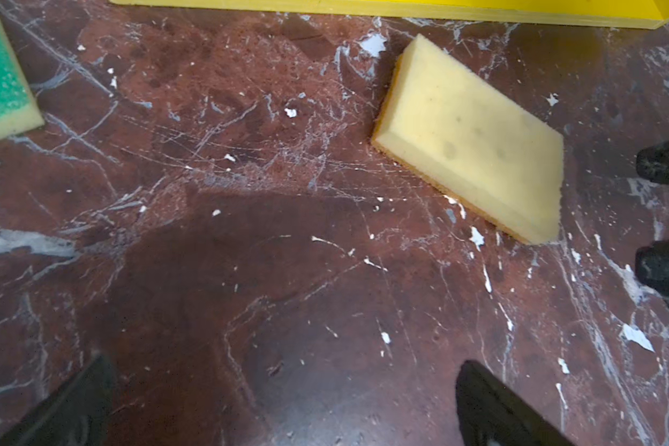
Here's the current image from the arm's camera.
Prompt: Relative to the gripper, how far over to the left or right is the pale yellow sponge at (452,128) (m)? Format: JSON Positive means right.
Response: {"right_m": 0.097}

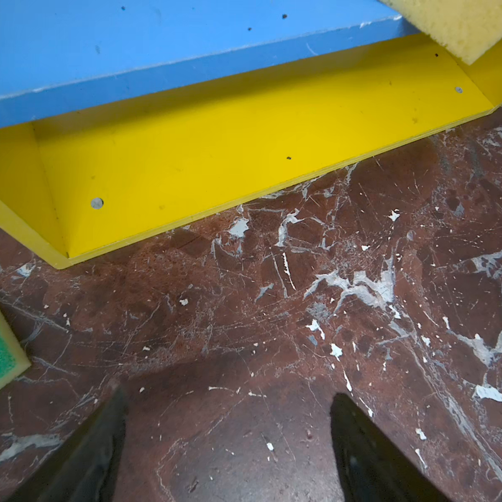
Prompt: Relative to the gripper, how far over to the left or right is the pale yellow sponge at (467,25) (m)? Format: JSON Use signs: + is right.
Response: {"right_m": 0.124}

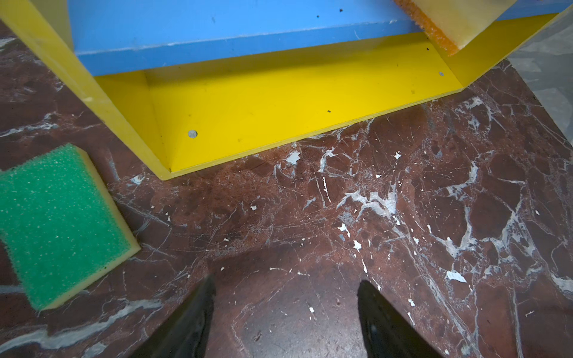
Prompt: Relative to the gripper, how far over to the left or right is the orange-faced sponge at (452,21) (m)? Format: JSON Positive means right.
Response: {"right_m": 0.119}

